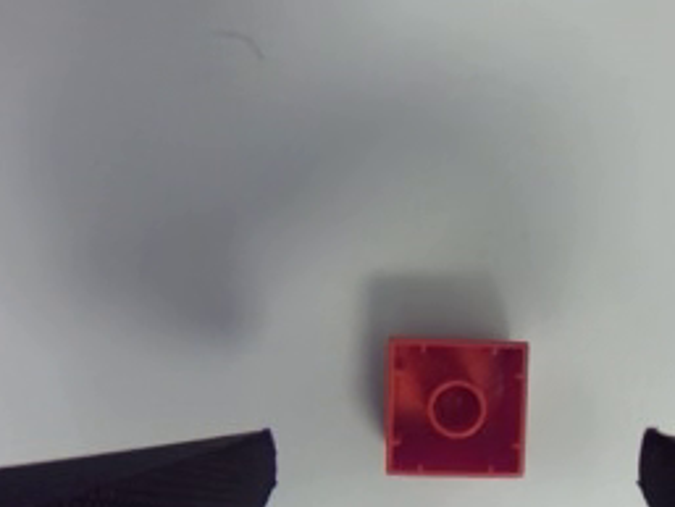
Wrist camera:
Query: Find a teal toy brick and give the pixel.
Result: I can't answer that: there isn't a teal toy brick in the photo.
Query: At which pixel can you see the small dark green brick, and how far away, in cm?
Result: I don't see a small dark green brick.
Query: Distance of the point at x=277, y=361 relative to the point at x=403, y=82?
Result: As the crow flies, the point at x=403, y=82 to the point at x=277, y=361 is 8.4 cm.
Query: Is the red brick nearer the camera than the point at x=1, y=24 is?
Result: Yes.
